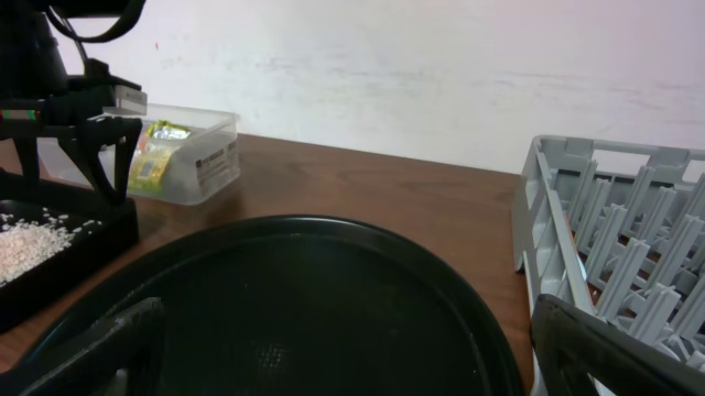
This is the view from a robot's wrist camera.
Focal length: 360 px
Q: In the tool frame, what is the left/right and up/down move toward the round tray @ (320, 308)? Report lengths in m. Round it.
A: 0.03 m left, then 0.16 m down.
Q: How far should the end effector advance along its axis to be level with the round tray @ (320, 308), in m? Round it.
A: 0.18 m.
